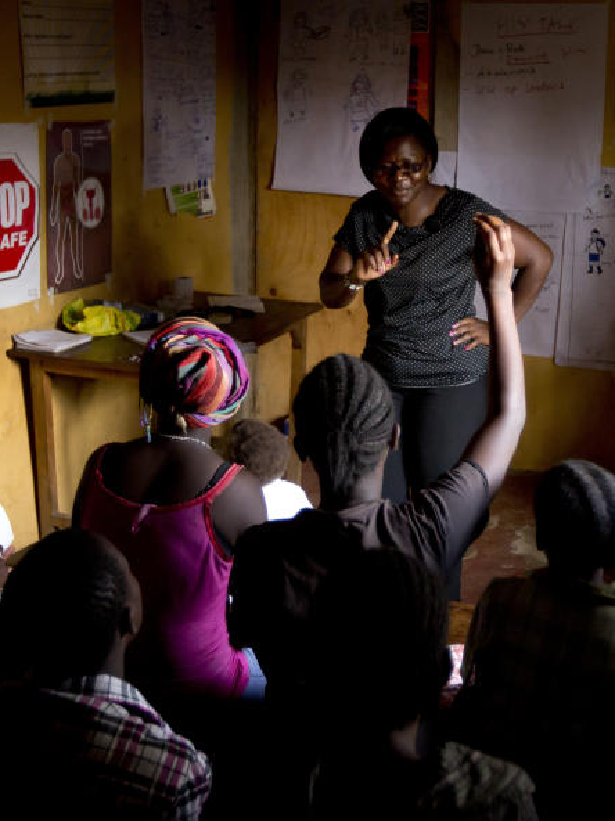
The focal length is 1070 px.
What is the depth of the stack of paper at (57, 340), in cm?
347.1
